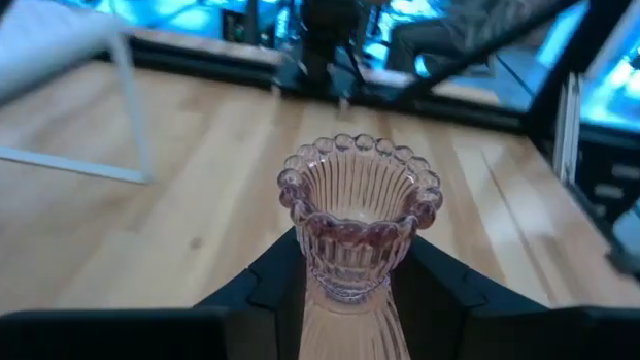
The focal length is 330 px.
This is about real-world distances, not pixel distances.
What distance separates the spot at pixel (x=190, y=213) from the spot at pixel (x=221, y=11)? 234.1 cm
What distance separates the spot at pixel (x=105, y=287) from the spot at pixel (x=33, y=228)? 9.7 cm
What distance separates the spot at pixel (x=164, y=106) from the spot at pixel (x=592, y=38)? 60.1 cm
Estimate the distance from the camera to the spot at pixel (x=221, y=11). 227.1 cm
Need depth of the spot at pixel (x=592, y=38) from the camera. 45.9 cm
